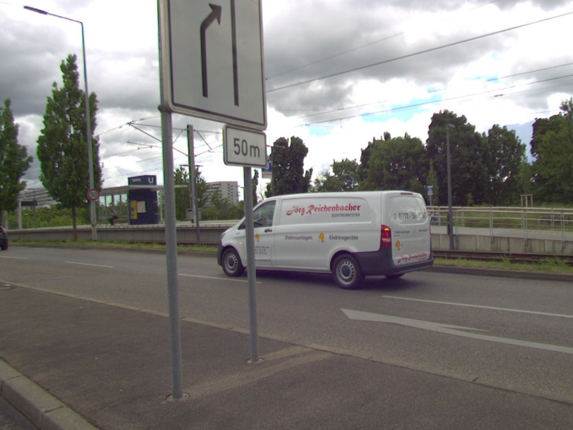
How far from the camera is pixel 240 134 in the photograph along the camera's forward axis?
13.7 feet

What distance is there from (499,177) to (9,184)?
42613 millimetres

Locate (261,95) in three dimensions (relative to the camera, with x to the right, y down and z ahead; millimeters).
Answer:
(-217, -1057, 4266)

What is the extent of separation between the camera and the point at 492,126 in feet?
150

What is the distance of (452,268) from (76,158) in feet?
77.4

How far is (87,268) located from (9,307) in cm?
708

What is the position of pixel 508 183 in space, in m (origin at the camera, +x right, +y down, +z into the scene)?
(21.28, -2.93, 42.89)

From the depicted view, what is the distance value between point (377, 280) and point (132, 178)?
3137 centimetres

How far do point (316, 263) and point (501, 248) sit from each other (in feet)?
32.5

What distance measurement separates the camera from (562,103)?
2857 centimetres

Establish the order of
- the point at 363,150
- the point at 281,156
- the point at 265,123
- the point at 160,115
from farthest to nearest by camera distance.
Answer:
the point at 281,156, the point at 363,150, the point at 265,123, the point at 160,115

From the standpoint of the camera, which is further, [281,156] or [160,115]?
[281,156]

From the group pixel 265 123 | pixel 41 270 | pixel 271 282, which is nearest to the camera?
pixel 265 123

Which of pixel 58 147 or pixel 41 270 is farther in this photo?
pixel 58 147

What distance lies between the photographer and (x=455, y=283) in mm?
9127

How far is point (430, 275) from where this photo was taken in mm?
7794

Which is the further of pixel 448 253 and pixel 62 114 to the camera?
pixel 62 114

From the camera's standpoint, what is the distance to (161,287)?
33.4 ft

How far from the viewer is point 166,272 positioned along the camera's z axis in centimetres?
1300

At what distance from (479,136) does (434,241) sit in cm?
3899

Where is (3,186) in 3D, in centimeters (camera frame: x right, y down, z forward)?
(-1908, -189, 3395)

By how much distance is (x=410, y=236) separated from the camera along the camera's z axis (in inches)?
311

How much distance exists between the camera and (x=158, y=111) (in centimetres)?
340
